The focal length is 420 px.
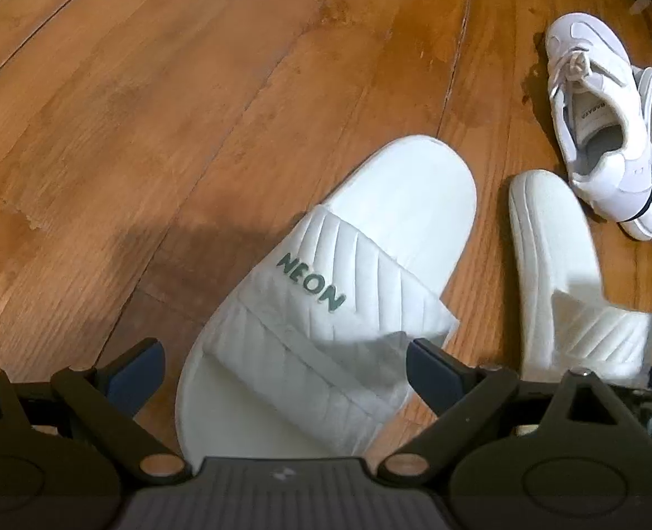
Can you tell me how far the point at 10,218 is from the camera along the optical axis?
0.659 feet

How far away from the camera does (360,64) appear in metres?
0.31

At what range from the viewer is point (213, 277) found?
231 mm

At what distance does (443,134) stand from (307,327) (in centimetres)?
21.6

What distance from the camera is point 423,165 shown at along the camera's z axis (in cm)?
26.2

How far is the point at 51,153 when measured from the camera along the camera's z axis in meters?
0.22

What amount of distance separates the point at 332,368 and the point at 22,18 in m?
0.37

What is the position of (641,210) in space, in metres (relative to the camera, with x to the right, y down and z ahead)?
(0.288, -0.045, 0.295)

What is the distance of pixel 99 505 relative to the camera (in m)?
0.05

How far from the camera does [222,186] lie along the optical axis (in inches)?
9.76

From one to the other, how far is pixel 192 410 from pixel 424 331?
4.41 inches

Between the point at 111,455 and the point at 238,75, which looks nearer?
the point at 111,455

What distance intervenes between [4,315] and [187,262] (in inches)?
4.58

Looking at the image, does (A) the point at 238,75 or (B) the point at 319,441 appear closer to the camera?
(B) the point at 319,441

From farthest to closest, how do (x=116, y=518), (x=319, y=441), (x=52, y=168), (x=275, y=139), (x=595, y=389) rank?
(x=275, y=139)
(x=52, y=168)
(x=319, y=441)
(x=595, y=389)
(x=116, y=518)

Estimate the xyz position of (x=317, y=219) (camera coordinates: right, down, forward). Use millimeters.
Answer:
(-4, -21, 192)

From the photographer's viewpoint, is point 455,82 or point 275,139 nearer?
point 275,139

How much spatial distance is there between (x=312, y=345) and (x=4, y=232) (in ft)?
0.64

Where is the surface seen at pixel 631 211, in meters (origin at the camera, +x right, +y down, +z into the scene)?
(0.273, -0.043, 0.295)

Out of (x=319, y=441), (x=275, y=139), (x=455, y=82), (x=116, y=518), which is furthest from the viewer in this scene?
(x=455, y=82)

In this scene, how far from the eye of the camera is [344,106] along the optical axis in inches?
11.57

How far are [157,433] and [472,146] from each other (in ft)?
1.01

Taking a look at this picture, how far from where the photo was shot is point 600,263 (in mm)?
331
